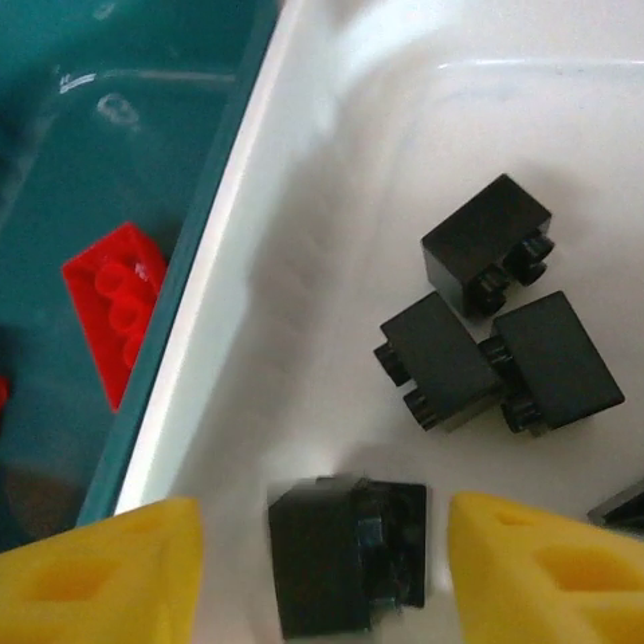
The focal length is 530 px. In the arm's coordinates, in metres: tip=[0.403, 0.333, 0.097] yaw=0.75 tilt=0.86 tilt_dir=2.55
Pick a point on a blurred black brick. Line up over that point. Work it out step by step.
Blurred black brick: at (348, 553)
Spot straight below the gripper: (369, 525)
Gap right in the picture ≈ -0.004 m
Gap up in the picture ≈ -0.006 m
Picture right, in the arm's axes = (cos(yaw), sin(yaw)) = (cos(0.75), sin(0.75)) = (0.732, 0.682)
Picture up, in the arm's axes = (-sin(yaw), cos(yaw)) = (-0.682, 0.732)
Move = gap right * picture right + gap up * picture up = -0.004 * (0.732, 0.682) + (-0.006) * (-0.682, 0.732) = (0.001, -0.007) m
New position = tip + move = (0.403, 0.333) + (0.001, -0.007) = (0.404, 0.326) m
Length of the move = sqrt(0.001^2 + (-0.007)^2) = 0.007 m
Already lined up (within 0.02 m)? 0.007 < 0.02, so yes
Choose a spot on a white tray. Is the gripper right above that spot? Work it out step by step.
White tray: at (324, 267)
Spot straight below the gripper: (369, 525)
Gap right in the picture ≈ -0.015 m
Gap up in the picture ≈ 0.085 m
Picture right, in the arm's axes = (cos(yaw), sin(yaw)) = (cos(0.75), sin(0.75)) = (0.732, 0.682)
Picture up, in the arm's axes = (-sin(yaw), cos(yaw)) = (-0.682, 0.732)
Move = gap right * picture right + gap up * picture up = -0.015 * (0.732, 0.682) + 0.085 * (-0.682, 0.732) = (-0.069, 0.052) m
New position = tip + move = (0.403, 0.333) + (-0.069, 0.052) = (0.334, 0.385) m
Length of the move = sqrt((-0.069)^2 + 0.052^2) = 0.086 m
Lined up (within 0.02 m)? 0.086 >= 0.02, so no
